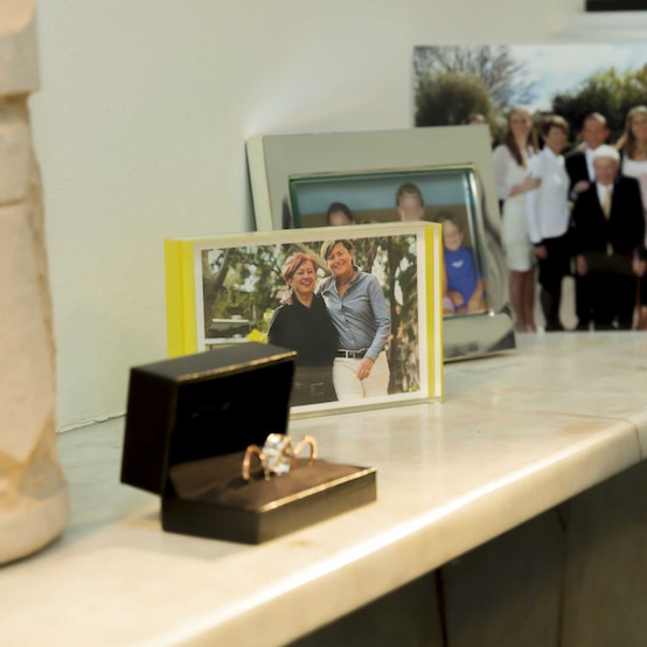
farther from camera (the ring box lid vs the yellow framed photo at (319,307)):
the yellow framed photo
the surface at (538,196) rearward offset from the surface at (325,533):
35.9 centimetres
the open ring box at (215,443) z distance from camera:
71.6 centimetres
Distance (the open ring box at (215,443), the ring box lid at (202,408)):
1.7 centimetres
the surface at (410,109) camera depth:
106.8 centimetres
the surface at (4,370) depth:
64.7 centimetres
